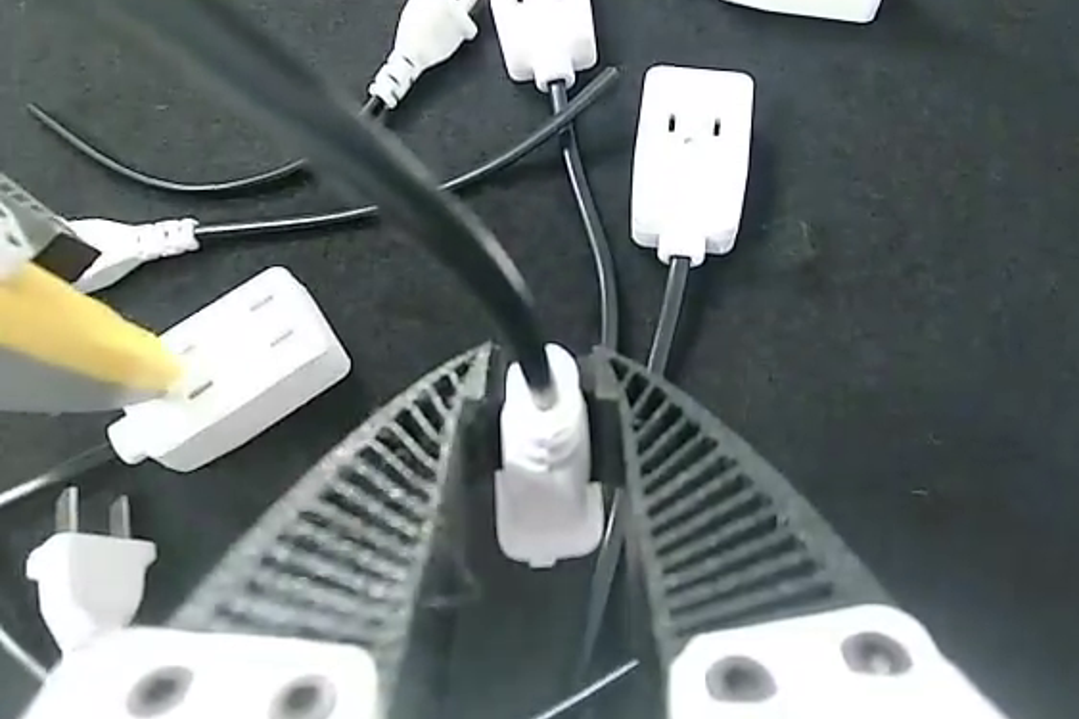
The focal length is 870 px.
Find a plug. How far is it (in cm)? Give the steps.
Location: (541, 478)
Edges: (501, 460), (589, 452)
Size in the image = sqrt((589 - 501)**2 + (460 - 452)**2) = 88 px
Actual size ~ 1.2 cm
Distance = focal length * actual size / size in the image = 870 * 1.2 / 88 = 11.9 cm
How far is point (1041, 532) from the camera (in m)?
0.19
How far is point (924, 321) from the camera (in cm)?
21.8
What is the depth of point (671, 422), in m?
0.11
